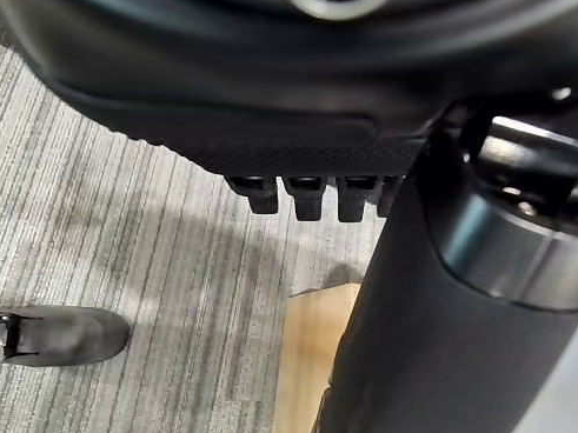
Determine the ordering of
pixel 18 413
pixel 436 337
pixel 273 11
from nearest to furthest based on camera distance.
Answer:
pixel 273 11 → pixel 436 337 → pixel 18 413

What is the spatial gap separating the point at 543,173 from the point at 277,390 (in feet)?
1.816

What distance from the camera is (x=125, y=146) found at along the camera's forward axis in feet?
1.856

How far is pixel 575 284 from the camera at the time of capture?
0.059 meters

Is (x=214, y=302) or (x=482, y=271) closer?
(x=482, y=271)

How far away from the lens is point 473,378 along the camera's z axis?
7.0 cm

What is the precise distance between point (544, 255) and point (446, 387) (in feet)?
0.119

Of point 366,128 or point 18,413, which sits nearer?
point 366,128

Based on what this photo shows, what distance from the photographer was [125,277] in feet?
1.688

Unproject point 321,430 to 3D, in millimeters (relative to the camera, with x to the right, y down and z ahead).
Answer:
(10, 64, 101)

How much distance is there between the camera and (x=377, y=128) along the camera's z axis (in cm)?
6.5

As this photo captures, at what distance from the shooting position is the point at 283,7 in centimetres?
4.9

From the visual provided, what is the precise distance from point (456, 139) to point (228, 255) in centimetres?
51.5

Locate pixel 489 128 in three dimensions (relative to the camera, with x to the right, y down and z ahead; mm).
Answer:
(35, -16, 61)

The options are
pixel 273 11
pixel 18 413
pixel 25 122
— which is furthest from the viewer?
pixel 25 122

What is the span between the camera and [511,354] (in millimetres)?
66

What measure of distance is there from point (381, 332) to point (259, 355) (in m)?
0.493

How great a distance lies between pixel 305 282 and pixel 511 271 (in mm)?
540

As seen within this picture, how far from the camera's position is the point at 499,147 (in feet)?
0.201

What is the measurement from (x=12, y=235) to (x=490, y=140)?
579mm

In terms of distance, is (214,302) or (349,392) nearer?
(349,392)

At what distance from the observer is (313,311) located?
536 millimetres

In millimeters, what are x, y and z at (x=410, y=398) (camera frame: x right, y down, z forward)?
(28, 42, 77)
